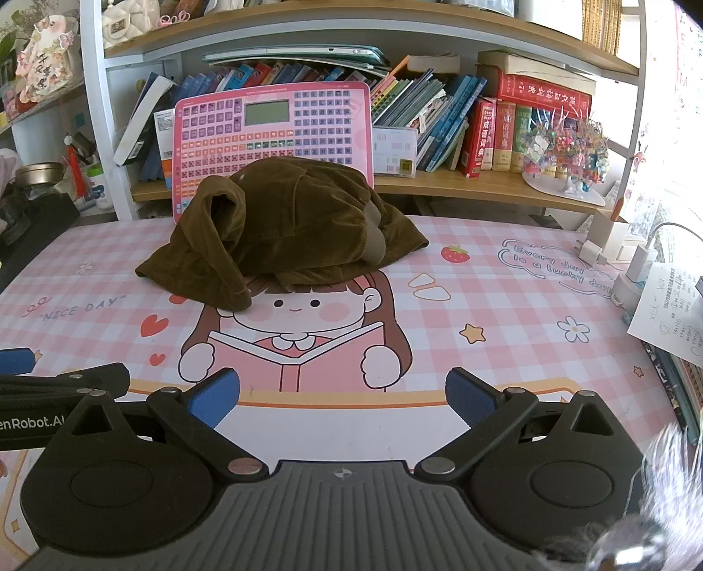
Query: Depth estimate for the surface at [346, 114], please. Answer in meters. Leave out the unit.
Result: 0.439
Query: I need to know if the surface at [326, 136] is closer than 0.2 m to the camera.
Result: Nope
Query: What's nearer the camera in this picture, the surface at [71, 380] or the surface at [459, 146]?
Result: surface at [71, 380]
